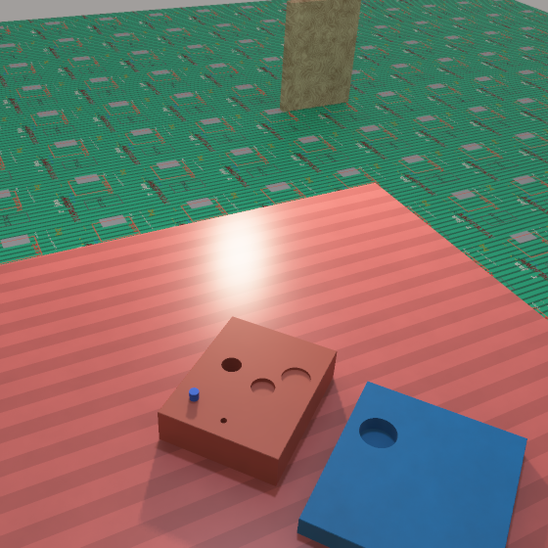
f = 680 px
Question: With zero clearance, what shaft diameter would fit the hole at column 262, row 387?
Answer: 24 millimetres

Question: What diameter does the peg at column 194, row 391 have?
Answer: 9 millimetres

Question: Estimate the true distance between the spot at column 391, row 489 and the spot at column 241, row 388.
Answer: 167 millimetres

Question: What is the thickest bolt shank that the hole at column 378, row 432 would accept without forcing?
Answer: 37 millimetres

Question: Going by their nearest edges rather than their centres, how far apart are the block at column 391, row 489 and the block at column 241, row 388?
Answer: 35 millimetres

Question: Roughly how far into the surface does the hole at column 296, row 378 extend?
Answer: 3 millimetres

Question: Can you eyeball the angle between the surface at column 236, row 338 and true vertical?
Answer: 90°

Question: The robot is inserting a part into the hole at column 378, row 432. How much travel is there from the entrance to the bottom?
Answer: 15 millimetres

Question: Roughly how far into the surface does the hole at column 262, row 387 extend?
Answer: 5 millimetres

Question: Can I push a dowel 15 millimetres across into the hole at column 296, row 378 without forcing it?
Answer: Yes

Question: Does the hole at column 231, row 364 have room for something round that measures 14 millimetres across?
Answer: Yes

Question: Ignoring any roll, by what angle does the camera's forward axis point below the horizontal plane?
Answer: 36°

